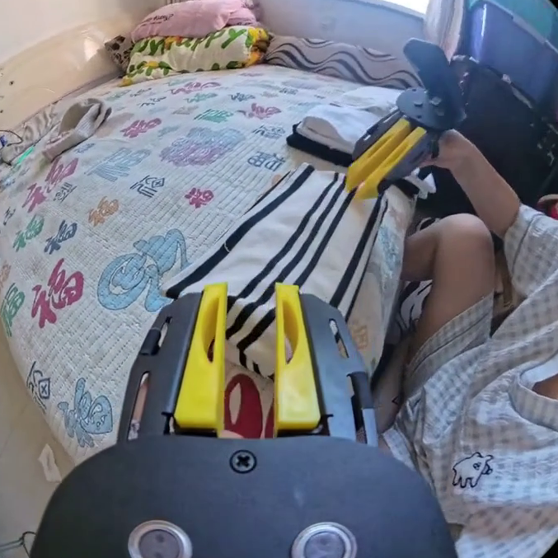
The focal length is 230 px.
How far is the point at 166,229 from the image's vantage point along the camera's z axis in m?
0.330

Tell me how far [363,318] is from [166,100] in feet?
3.099

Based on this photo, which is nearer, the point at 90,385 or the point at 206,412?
the point at 206,412

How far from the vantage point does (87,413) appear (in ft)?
0.584

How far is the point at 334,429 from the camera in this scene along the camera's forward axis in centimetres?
5.9

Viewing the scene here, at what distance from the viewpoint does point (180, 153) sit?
434 millimetres

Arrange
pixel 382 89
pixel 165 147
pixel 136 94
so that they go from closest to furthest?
pixel 165 147 < pixel 382 89 < pixel 136 94

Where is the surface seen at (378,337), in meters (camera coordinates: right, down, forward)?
(0.132, 0.075, 0.285)

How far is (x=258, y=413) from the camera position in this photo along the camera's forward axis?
20.4cm

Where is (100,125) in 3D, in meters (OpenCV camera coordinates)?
(-0.614, -0.556, 0.553)

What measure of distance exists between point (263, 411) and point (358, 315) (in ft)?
0.524

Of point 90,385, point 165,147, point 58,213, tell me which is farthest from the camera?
point 165,147

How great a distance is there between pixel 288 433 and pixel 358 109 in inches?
25.86

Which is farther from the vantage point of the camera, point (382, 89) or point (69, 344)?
point (382, 89)

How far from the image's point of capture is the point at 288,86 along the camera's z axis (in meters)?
0.737

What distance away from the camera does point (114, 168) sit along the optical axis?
407 mm

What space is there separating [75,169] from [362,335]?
28.92 inches

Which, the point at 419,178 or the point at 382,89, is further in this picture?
the point at 382,89

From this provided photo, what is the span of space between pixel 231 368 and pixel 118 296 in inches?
7.39

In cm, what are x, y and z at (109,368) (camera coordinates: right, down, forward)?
(-19.7, 10.6, 21.3)

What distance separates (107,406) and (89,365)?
60mm

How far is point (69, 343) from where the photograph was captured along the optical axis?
0.220m

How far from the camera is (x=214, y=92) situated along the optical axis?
2.134 ft
